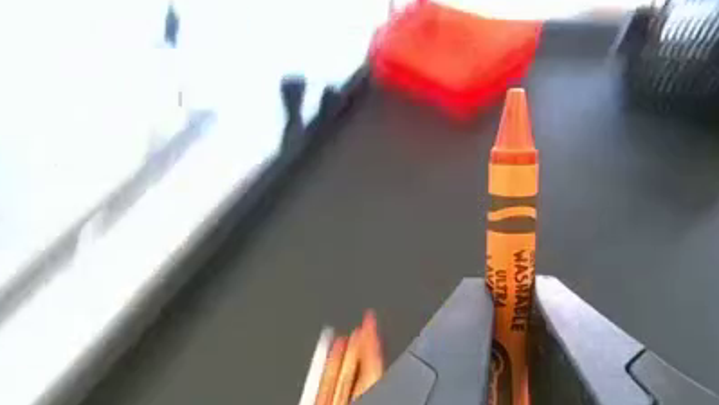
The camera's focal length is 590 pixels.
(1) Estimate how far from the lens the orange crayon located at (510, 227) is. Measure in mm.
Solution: Roughly 91mm.
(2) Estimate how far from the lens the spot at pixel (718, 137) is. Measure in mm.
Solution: Roughly 448mm.
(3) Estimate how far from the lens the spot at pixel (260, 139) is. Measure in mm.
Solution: Roughly 586mm.
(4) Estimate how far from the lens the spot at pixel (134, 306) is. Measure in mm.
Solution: Roughly 394mm.
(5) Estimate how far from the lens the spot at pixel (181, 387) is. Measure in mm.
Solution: Roughly 362mm.
